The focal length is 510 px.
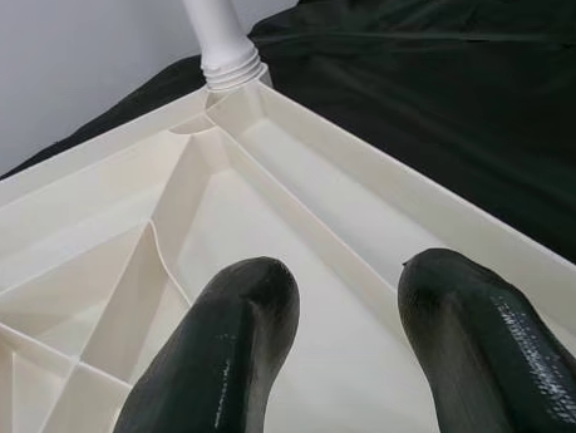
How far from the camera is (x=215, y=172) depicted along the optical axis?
314mm

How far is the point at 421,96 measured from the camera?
0.392 meters

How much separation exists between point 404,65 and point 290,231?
27.8cm

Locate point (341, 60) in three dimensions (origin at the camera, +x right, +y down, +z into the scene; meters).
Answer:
(0.054, -0.154, 0.507)

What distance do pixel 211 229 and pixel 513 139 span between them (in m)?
0.192

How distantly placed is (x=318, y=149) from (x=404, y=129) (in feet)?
0.258

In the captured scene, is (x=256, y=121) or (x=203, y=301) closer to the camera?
(x=203, y=301)

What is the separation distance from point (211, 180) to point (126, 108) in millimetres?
307

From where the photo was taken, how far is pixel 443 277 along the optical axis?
0.082 meters

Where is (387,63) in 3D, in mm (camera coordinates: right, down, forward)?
(92, -140, 469)

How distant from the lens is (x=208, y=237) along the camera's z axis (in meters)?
0.247

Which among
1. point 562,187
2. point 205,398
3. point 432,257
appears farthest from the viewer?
point 562,187

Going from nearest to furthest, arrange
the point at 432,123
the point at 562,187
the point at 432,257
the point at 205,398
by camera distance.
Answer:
the point at 205,398 → the point at 432,257 → the point at 562,187 → the point at 432,123

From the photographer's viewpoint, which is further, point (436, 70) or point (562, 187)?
point (436, 70)

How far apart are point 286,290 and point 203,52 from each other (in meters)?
0.348

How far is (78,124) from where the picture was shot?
1.957 ft

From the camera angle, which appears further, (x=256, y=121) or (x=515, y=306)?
(x=256, y=121)

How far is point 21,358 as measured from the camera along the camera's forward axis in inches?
8.08

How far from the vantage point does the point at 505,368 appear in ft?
0.200

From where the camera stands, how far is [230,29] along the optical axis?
0.397 meters

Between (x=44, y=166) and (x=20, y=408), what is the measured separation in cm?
16.9

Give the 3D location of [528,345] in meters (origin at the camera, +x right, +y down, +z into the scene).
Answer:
(0.030, 0.016, 0.062)

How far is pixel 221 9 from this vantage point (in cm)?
39.0
